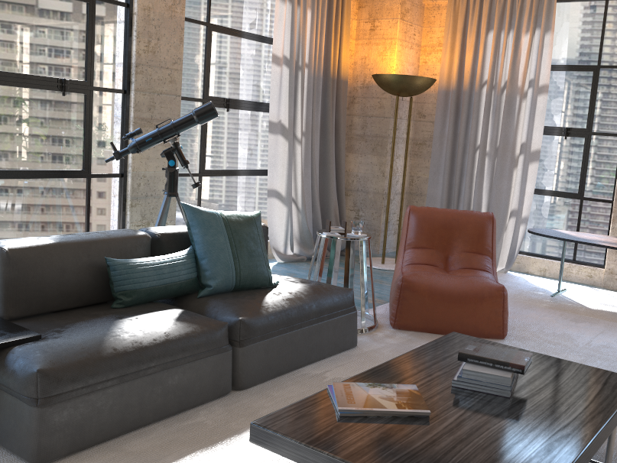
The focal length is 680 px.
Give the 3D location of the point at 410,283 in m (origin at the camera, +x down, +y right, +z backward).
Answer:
(0.34, 0.67, -4.41)

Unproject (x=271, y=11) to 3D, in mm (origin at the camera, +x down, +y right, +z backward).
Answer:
(-2024, -342, -6221)

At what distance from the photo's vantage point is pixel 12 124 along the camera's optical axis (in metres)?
4.48

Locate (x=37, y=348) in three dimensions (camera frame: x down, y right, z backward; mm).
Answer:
(434, -1009, -2579)

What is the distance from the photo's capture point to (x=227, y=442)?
2.73 meters

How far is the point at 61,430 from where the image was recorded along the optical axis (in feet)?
8.23

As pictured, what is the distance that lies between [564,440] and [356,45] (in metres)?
5.67

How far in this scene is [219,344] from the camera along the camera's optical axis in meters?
3.11

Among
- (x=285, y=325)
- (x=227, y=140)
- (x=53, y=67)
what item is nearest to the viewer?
(x=285, y=325)

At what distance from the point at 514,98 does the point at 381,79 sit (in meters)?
1.35

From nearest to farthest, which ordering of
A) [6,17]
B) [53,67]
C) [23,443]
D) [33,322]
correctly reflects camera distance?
[23,443]
[33,322]
[6,17]
[53,67]

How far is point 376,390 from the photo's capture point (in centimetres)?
248

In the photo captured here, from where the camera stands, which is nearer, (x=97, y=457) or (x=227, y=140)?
(x=97, y=457)

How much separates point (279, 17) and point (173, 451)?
14.4 ft

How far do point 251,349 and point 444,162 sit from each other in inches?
170

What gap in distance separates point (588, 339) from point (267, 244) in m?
2.26

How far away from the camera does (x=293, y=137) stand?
639 centimetres

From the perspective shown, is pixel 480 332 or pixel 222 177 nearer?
pixel 480 332

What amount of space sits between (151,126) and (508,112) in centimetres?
340

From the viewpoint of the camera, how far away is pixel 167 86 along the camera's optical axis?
5323 mm

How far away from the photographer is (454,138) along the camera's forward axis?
695 centimetres

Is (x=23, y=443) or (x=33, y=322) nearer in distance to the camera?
(x=23, y=443)

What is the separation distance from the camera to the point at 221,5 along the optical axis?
573cm
